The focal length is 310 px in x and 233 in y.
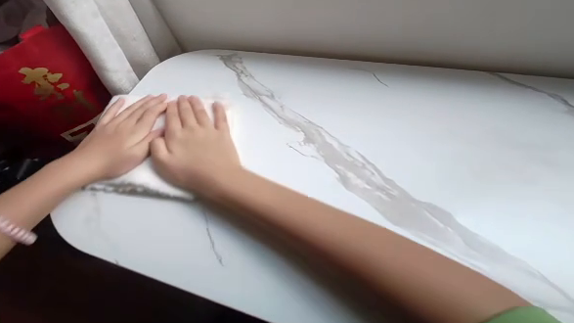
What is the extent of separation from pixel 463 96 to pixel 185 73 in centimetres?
34.6

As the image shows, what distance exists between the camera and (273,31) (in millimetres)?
405

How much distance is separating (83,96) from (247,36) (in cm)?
26.5

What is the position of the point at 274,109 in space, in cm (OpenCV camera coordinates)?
(-1.5, -8.5, 38.9)

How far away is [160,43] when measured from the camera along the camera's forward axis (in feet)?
1.41

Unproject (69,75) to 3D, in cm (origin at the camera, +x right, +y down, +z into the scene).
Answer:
(-28.1, -14.5, 33.9)

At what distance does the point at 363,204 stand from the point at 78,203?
0.28 meters

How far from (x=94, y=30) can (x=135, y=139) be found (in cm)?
19.5

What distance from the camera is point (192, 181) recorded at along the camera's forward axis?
0.29 m

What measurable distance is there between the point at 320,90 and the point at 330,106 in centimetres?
3.3

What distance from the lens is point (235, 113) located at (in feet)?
1.24

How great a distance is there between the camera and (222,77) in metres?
0.41

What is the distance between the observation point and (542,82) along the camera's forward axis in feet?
1.46

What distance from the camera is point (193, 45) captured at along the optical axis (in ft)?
1.50

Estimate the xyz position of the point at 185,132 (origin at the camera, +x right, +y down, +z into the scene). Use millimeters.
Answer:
(-102, -37, 306)

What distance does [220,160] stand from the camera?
0.955 feet

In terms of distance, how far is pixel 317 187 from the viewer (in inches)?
13.24
